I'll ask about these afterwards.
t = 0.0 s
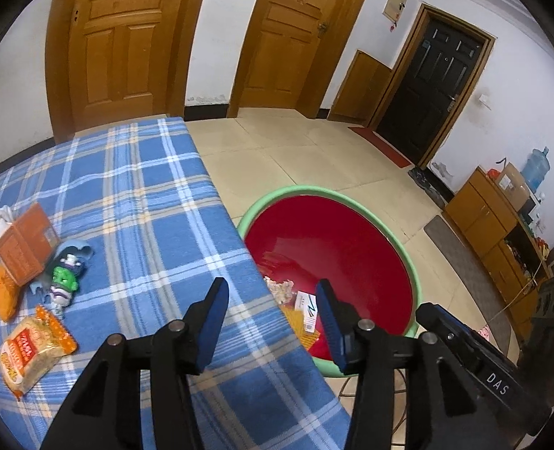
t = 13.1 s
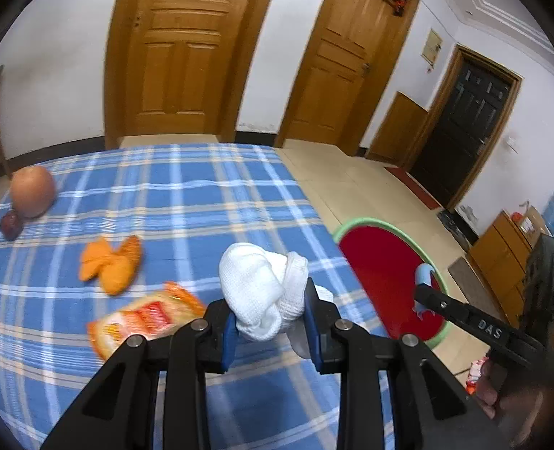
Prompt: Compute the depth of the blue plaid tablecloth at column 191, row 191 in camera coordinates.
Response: Around 27.5 centimeters

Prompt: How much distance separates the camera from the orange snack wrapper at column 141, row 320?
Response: Around 12.9 centimeters

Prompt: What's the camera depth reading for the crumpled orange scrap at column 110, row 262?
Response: Around 15.0 centimeters

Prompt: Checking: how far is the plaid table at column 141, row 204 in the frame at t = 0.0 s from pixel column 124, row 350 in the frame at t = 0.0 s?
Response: Around 17.1 centimeters

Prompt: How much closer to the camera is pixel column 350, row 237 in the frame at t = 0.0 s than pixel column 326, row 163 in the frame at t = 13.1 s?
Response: 153.1 centimeters

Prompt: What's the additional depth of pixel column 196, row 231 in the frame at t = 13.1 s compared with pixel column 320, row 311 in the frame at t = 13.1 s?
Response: Around 14.6 centimeters

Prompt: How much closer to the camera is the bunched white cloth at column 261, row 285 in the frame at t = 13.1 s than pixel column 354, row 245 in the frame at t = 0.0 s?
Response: 24.9 centimeters

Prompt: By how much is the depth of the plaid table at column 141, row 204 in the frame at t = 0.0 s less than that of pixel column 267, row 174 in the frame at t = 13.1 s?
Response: 15.6 centimeters

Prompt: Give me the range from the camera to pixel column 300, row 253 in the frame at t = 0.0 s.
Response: Around 39.4 centimeters

